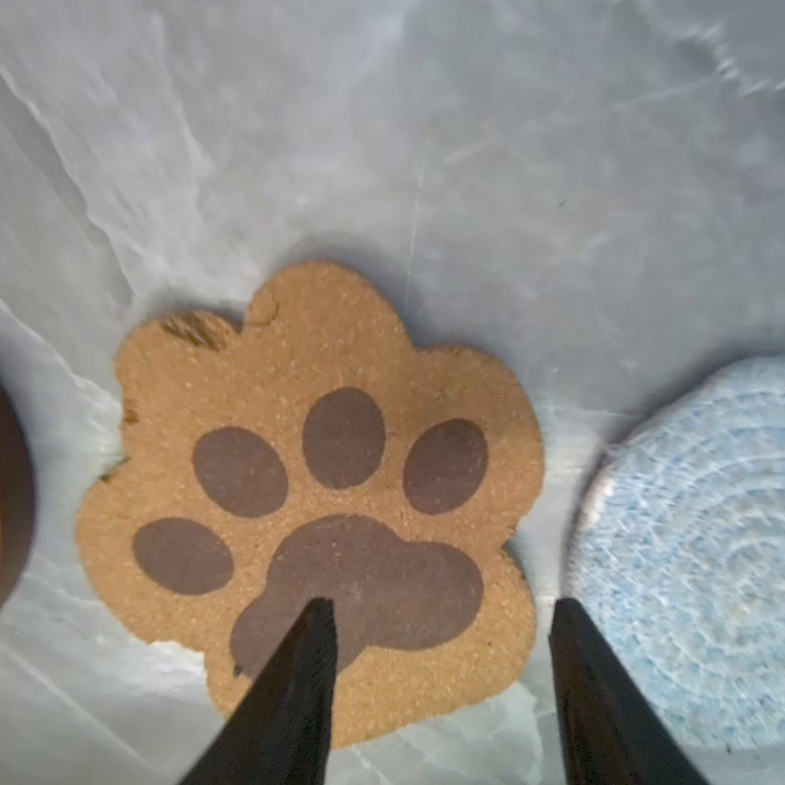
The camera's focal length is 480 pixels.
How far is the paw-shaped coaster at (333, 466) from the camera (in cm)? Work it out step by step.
True size ≈ 9.5 cm
Edges: (127, 455), (502, 545)
Size in pixels = √((502 − 127)² + (545 − 455)²) = 386 px
Distance from the camera = focal length × true size / size in pixels = 480 × 9.5 / 386 = 11.8 cm
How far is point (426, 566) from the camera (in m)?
0.12
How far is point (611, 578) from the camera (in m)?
0.13
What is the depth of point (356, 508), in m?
0.12
